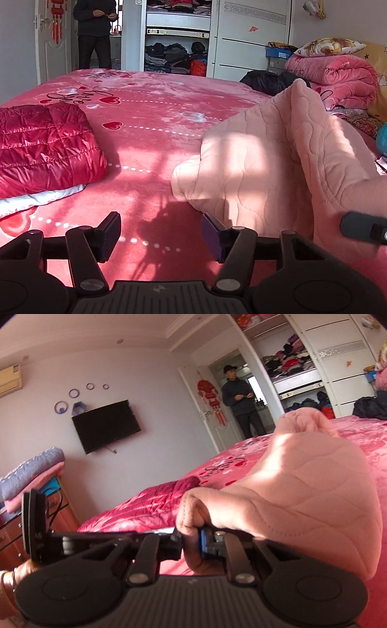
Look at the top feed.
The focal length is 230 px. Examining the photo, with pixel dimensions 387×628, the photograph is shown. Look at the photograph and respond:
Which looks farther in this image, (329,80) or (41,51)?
(41,51)

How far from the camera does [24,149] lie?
257 millimetres

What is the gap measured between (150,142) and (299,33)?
7.444 feet

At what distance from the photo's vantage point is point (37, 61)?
180.7 cm

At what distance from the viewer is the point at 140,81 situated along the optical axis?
3.667 ft

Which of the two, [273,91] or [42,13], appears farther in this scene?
[42,13]

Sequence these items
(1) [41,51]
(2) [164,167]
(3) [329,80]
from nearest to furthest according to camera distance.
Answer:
(2) [164,167], (3) [329,80], (1) [41,51]

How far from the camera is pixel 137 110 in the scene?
67.8cm

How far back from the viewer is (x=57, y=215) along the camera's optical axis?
28.3 centimetres

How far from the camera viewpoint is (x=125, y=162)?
429mm

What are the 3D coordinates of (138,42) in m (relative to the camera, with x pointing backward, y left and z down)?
(-2.101, 0.523, -1.166)

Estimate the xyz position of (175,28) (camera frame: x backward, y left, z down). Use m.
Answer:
(-2.119, 0.145, -1.319)

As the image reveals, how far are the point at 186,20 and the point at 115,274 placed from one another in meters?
2.400

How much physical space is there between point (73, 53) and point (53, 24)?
67.1 cm

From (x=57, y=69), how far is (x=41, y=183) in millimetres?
2561

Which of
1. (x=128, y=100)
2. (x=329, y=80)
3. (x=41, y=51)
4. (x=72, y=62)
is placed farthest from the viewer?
(x=72, y=62)

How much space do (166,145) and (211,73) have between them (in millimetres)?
2001

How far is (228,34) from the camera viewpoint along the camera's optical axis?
2.133 metres

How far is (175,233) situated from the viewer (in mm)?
301

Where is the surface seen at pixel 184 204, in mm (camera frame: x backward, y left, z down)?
(-352, 13, 73)

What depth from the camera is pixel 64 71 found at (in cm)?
233.1

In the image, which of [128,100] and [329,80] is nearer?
[128,100]

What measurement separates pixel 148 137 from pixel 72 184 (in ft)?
0.855
